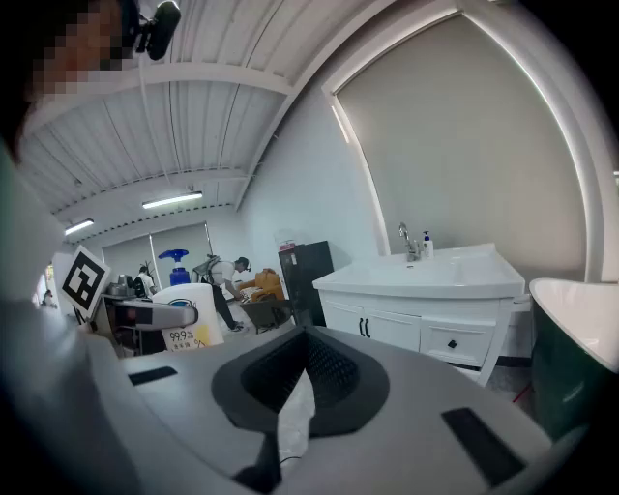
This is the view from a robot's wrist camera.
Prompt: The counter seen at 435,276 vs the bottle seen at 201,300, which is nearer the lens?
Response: The bottle

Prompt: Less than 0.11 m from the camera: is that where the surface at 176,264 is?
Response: No

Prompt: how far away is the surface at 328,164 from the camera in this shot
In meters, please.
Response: 1.25 m

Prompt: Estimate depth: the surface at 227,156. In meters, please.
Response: 2.01 m

